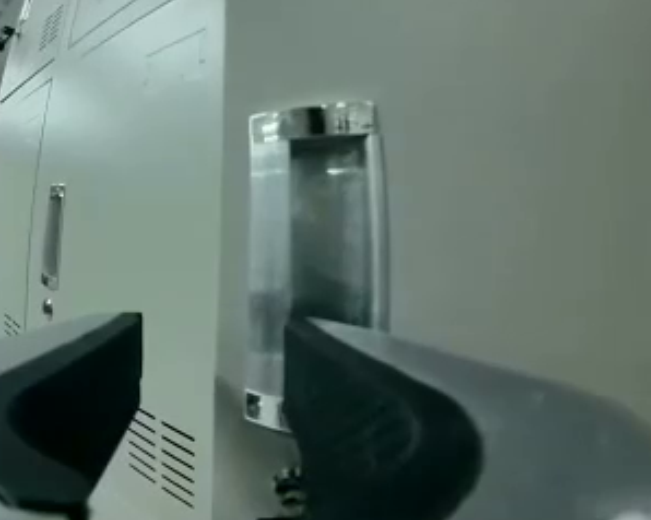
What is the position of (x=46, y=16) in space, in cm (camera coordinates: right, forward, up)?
(-40.9, 28.4, 35.6)

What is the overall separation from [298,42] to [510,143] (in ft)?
0.343

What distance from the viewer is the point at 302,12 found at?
133mm

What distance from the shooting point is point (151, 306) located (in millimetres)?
208

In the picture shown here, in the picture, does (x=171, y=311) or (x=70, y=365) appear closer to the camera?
(x=70, y=365)

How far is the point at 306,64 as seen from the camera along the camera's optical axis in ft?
0.450

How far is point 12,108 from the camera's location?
324mm

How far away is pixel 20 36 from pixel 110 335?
684 mm

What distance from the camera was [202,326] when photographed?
19.3 centimetres

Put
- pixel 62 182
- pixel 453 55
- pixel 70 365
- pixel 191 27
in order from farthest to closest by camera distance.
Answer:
pixel 62 182
pixel 191 27
pixel 453 55
pixel 70 365

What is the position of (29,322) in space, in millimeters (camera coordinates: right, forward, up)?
(-320, 289, -97)

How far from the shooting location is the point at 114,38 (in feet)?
0.707

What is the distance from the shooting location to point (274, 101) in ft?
0.469

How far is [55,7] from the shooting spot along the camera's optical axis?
27.3cm

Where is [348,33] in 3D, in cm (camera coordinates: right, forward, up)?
(1.7, 13.2, 10.1)

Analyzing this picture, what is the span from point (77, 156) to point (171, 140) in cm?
13.8

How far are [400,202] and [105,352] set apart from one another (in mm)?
120

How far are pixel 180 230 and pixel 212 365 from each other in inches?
3.33

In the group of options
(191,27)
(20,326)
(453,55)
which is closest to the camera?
(453,55)

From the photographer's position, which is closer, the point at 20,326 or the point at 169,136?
the point at 169,136

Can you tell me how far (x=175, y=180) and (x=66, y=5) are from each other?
37.9cm

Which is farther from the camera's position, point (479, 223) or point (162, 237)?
point (162, 237)

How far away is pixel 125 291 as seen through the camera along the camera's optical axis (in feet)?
0.717
